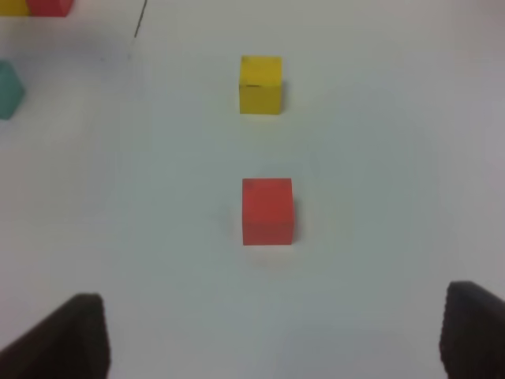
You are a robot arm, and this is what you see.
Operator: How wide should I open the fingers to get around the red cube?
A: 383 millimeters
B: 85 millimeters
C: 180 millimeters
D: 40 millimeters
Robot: D
